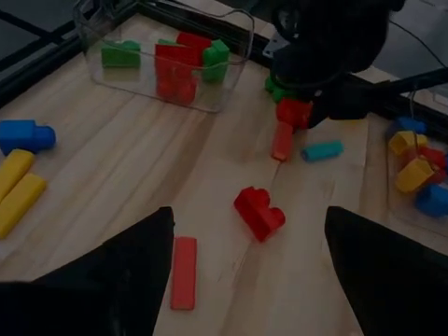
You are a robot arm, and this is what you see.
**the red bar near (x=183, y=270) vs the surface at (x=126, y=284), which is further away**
red bar near (x=183, y=270)

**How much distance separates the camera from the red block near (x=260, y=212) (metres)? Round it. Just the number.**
0.37

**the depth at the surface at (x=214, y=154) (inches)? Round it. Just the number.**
18

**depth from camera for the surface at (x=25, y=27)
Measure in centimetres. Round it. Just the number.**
185

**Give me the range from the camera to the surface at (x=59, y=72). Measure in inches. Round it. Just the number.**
19

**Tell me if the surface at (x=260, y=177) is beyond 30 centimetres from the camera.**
Yes.

